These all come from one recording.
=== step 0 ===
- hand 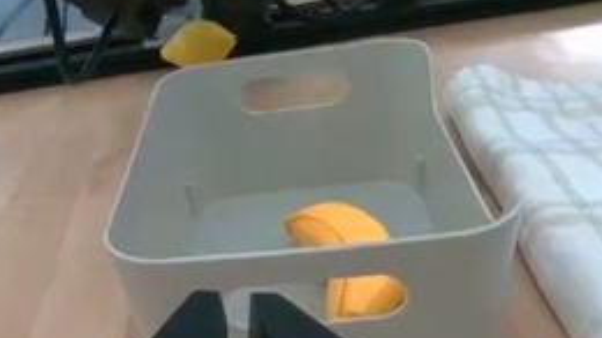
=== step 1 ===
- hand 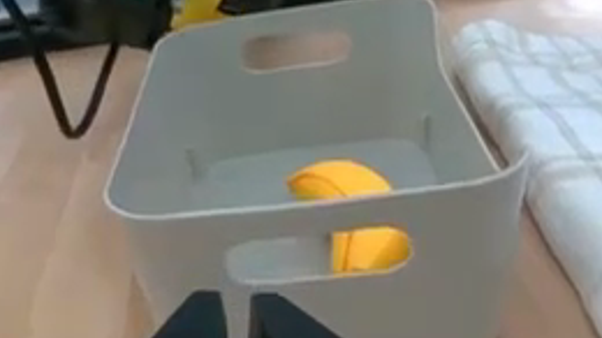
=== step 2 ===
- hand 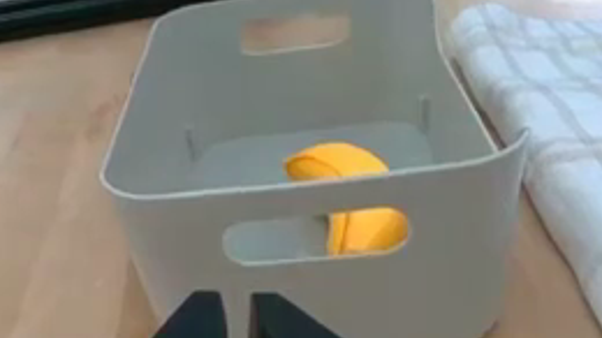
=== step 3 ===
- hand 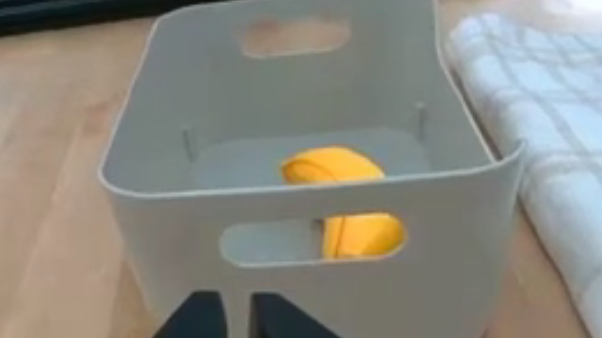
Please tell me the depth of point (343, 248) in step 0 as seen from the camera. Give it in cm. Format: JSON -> {"value_cm": 23.7}
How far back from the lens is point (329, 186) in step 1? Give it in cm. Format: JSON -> {"value_cm": 33.6}
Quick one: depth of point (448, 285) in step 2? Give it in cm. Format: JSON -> {"value_cm": 25.6}
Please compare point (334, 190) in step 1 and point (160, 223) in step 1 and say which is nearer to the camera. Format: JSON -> {"value": "point (160, 223) in step 1"}
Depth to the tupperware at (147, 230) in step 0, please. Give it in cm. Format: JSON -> {"value_cm": 32.3}
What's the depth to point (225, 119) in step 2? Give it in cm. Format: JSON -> {"value_cm": 42.3}
